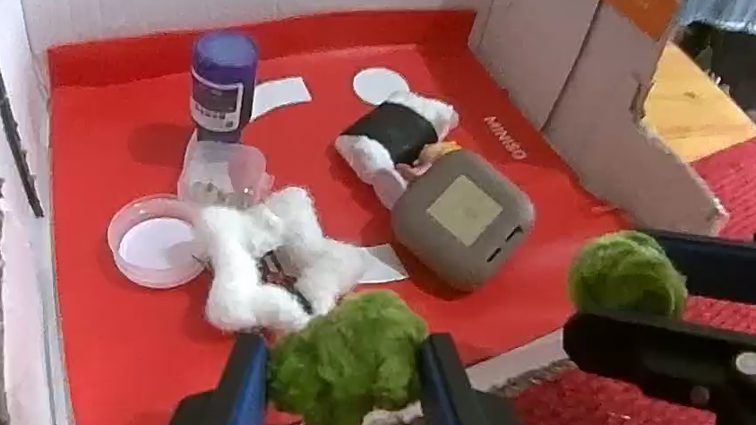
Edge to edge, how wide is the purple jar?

Around 25 mm.

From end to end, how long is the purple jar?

Around 46 mm.

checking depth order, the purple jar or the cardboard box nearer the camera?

The purple jar.

